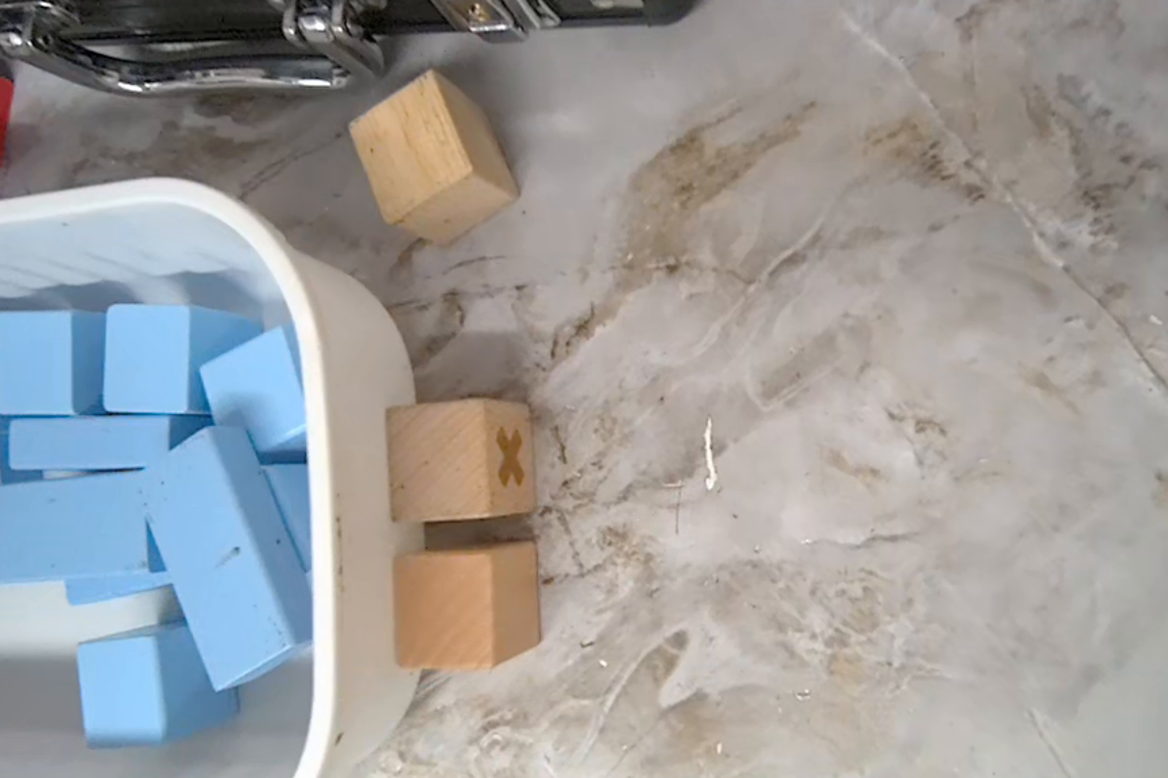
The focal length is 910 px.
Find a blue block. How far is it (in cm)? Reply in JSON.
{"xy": [223, 534], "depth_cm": 24.8}
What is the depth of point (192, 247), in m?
0.252
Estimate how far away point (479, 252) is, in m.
0.274
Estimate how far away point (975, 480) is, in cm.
23.9
